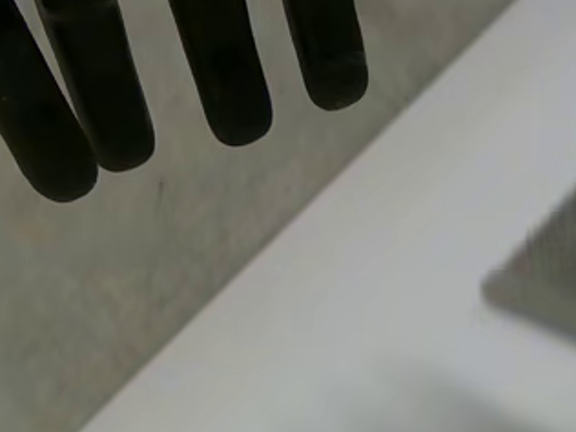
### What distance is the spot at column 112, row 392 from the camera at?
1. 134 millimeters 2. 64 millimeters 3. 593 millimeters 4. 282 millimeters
3

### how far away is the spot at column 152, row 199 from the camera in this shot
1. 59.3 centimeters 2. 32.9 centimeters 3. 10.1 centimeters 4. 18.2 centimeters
1

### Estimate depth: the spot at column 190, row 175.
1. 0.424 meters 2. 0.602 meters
2

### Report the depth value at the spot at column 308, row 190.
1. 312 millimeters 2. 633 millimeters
2

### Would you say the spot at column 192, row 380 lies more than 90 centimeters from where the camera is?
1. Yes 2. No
2

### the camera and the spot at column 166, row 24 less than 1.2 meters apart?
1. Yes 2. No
1

